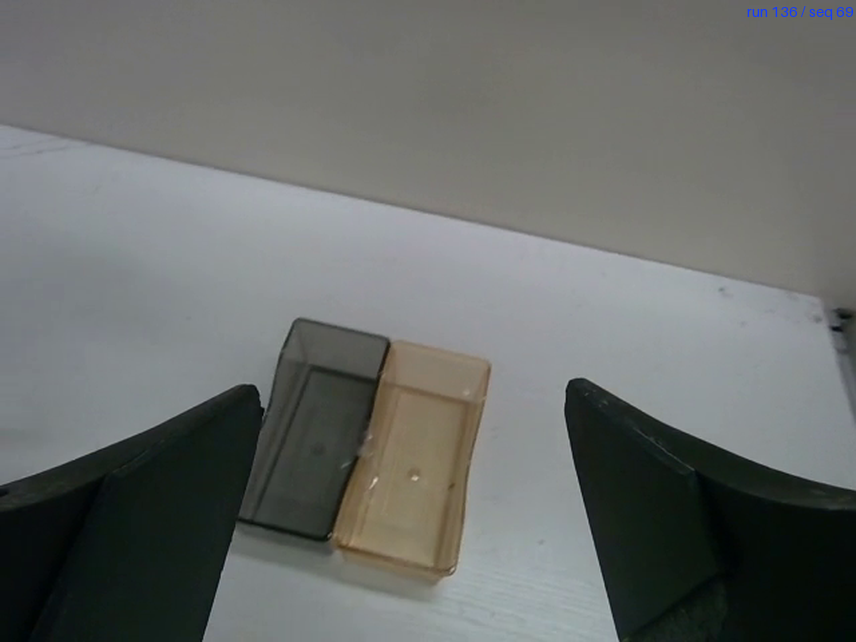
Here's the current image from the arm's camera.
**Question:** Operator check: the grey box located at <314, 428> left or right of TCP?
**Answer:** left

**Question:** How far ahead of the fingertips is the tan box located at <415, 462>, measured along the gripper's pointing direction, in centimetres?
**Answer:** about 10.9 centimetres

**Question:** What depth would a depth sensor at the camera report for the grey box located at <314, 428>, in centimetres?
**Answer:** about 43.7 centimetres

